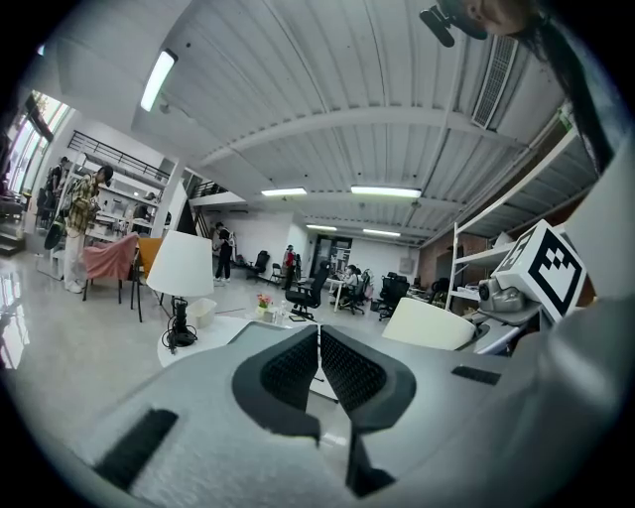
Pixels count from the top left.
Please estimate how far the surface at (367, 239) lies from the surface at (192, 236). 16.4ft.
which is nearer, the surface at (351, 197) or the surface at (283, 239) The surface at (351, 197).
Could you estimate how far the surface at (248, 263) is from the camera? 17.3ft.
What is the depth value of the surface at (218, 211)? 19.7ft.
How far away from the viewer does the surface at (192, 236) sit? 1.1ft.
